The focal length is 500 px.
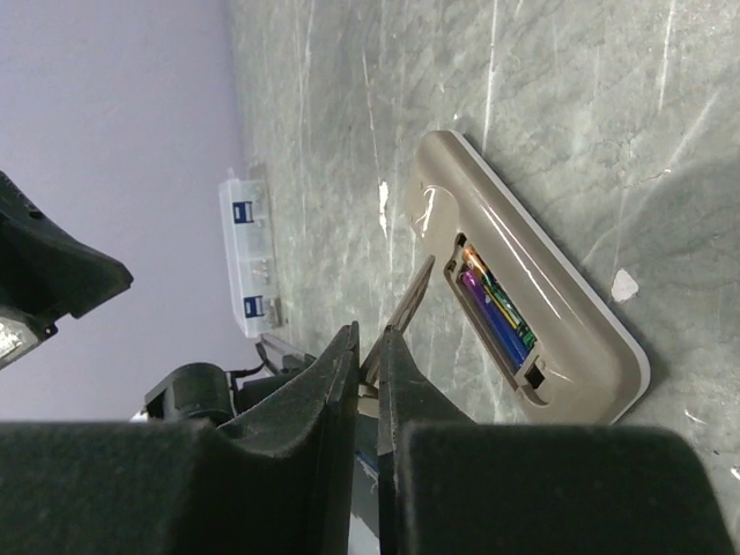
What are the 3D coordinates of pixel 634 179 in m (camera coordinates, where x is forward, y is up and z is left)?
(0.136, 0.027, -0.074)

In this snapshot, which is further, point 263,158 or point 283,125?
point 263,158

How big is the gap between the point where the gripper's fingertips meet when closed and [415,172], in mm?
90

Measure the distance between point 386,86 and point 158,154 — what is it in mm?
572

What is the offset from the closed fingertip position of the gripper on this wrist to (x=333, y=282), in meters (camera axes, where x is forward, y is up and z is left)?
(0.269, 0.014, 0.031)

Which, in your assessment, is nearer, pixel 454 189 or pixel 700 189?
pixel 700 189

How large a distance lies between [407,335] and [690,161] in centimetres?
19.3

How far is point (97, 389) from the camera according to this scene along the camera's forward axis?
2.343 feet

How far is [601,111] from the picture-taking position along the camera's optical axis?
14.4 cm

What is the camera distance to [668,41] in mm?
122

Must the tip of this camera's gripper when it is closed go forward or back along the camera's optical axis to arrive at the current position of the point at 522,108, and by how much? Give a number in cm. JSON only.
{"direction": "forward", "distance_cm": 2.7}

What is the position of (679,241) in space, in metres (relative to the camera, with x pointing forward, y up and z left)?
(0.126, 0.009, -0.080)

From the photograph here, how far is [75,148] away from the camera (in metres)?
0.708

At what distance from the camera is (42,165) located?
69.3 centimetres

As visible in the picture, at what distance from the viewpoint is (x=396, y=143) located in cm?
27.4

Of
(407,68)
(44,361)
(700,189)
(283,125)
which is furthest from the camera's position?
(44,361)

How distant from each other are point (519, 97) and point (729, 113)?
7.7cm

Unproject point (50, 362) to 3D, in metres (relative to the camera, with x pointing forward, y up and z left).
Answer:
(0.694, -0.115, 0.432)

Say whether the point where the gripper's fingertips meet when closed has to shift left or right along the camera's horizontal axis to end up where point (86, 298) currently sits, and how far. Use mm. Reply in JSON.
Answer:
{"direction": "left", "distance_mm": 166}

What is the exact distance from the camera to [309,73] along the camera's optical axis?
0.405 metres

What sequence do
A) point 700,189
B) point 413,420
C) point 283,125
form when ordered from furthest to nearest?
point 283,125, point 700,189, point 413,420

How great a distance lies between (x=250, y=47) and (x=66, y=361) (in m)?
0.486

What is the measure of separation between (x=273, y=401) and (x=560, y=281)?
9.8 cm

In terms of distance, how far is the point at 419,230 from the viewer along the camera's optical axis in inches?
8.32

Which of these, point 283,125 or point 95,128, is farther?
point 95,128

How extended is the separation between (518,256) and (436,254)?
0.045m

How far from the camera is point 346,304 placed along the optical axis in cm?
39.4
